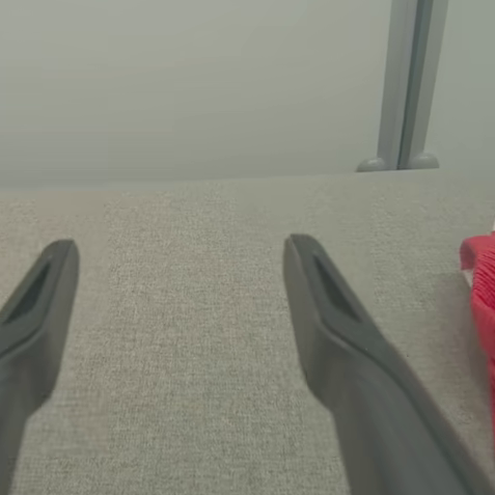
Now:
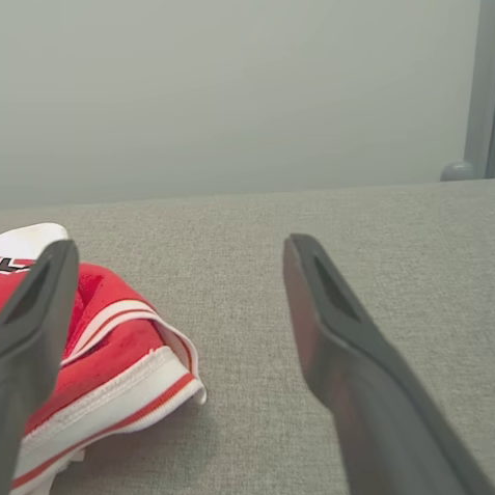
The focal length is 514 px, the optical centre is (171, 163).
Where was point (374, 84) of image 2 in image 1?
[295, 81]
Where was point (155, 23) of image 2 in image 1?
[86, 13]
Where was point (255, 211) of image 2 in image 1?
[171, 196]
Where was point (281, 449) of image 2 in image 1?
[167, 407]
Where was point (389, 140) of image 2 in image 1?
[309, 134]
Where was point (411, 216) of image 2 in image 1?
[310, 201]
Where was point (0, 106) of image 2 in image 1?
out of view
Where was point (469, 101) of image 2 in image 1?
[381, 99]
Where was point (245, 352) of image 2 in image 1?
[144, 323]
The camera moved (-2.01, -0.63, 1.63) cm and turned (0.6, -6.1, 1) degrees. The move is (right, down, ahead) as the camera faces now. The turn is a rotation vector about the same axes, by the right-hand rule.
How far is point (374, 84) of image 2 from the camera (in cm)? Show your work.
Same point in image 1: (295, 81)
Lens distortion: small
With the camera's turn undone = (295, 81) rotated by (-0.6, 6.1, -1) degrees = (353, 81)
Shift in x = 353 - 374 = -21 px
Pixels from centre = 353 - 171 = 182 px
Depth = (focal length × move right - pixels from centre × move ahead) / shift = (514 × (-2.01) - 182 × 1.63) / (-21) = (-1033.14 - 296.66) / (-21) = -1329.8 / (-21) = 63.3 cm
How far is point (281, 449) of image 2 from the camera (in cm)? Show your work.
Same point in image 1: (167, 407)
Lens distortion: small
With the camera's turn undone = (167, 407) rotated by (-0.6, 6.1, -1) degrees = (226, 415)
Shift in x = 226 - 281 = -55 px
Pixels from centre = 226 - 171 = 55 px
Depth = (focal length × move right - pixels from centre × move ahead) / shift = (514 × (-2.01) - 55 × 1.63) / (-55) = (-1033.14 - 89.65) / (-55) = -1122.79 / (-55) = 20.4 cm
